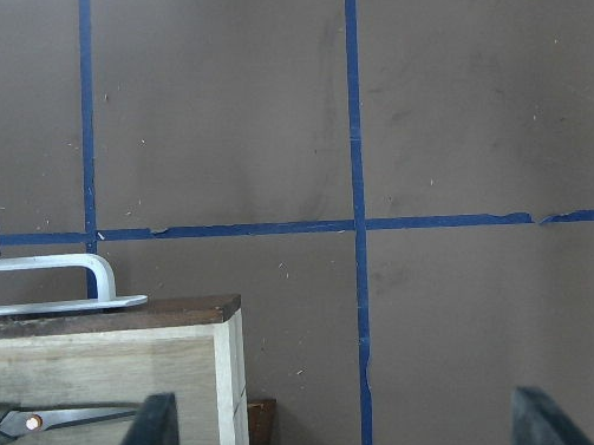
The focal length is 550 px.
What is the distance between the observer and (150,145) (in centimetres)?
49.7

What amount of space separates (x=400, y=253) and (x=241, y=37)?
24.3cm

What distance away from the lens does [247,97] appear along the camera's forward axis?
494mm

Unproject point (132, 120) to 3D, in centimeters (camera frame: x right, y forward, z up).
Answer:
(-14.9, 49.7, 9.2)

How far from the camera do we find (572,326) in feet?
1.612

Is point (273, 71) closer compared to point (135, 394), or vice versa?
point (135, 394)

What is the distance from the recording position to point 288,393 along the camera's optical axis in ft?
1.636

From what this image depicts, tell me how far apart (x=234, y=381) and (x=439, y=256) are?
23.9 centimetres

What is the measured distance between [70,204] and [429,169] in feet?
1.072

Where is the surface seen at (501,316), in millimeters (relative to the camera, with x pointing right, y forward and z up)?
(183, 493, -84)

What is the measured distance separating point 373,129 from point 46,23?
0.314 metres

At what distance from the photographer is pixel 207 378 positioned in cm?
37.2

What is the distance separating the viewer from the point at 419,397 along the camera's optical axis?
1.628 ft

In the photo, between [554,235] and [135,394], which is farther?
[554,235]

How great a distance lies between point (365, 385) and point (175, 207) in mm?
235

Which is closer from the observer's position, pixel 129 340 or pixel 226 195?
pixel 129 340

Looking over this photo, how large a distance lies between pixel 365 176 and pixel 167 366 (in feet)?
0.775

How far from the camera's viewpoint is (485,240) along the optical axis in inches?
19.35

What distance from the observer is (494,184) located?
0.490 meters

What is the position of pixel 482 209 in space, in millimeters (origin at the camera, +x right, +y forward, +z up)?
(166, 491, 12)

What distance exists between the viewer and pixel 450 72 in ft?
1.603
